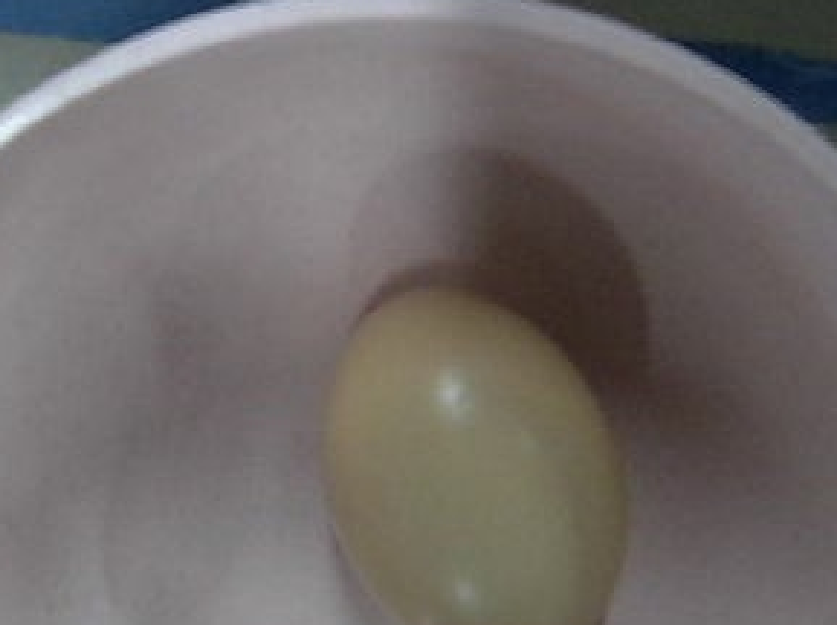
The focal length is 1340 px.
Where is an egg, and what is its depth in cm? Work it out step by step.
Location: (479, 496)
Edges: (325, 477), (624, 477)
Size in the image = 624 - 325 = 299 px
Actual size ≈ 3.9 cm
Depth = focal length * actual size / size in the image = 1340 * 3.9 / 299 = 17.5 cm
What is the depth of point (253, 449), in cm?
19.4
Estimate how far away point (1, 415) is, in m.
0.17
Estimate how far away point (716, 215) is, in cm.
15.3
